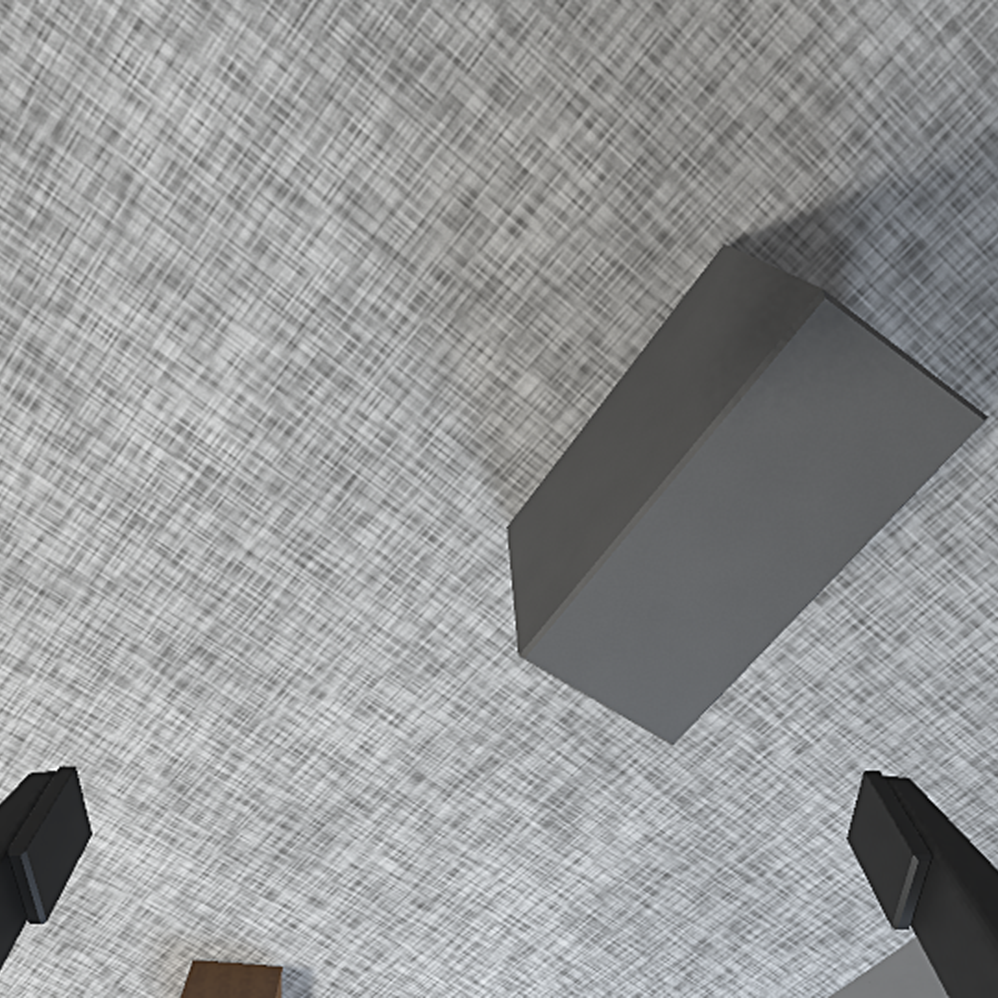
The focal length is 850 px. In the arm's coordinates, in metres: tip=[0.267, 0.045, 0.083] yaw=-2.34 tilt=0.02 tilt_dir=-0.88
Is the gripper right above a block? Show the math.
Block: pixel (721, 492)
Going straight down, the gripper lands at: (470, 418)
Offset right in the image ~ 0.061 m
Offset up in the image ~ 0.009 m, after correcting for the viewing angle (in raw pixels, the point is below the landing spot)
Image right, in the arm's axes = (cos(yaw), sin(yaw)) = (cos(-2.34), sin(-2.34)) = (-0.696, -0.718)
Image up, in the arm's axes = (-sin(yaw), cos(yaw)) = (0.718, -0.696)
Move = offset right * image right + offset up * image up = 0.061 * (-0.696, -0.718) + 0.009 * (0.718, -0.696) = (-0.036, -0.050) m
Goal = tip + move = (0.267, 0.045) + (-0.036, -0.050) = (0.231, -0.005) m
Length of the move = sqrt((-0.036)**2 + (-0.050)**2) = 0.062 m
Lined up (within 0.02 m)? 0.062 >= 0.02, so no
